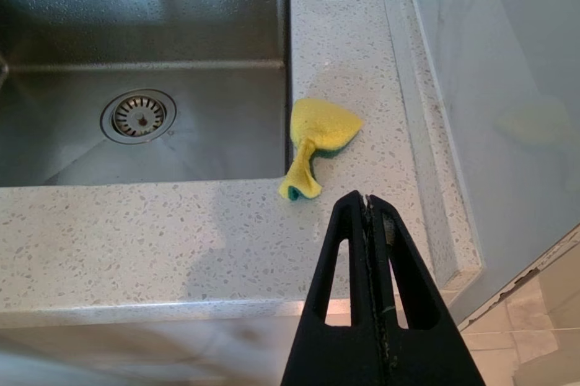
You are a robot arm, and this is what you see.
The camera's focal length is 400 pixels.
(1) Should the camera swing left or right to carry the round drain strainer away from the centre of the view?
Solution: Right.
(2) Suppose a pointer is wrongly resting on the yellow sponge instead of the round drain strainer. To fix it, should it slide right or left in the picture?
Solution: Left.
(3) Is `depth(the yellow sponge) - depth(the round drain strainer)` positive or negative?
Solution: Negative.
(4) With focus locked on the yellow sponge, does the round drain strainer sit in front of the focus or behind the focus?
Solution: Behind the focus.
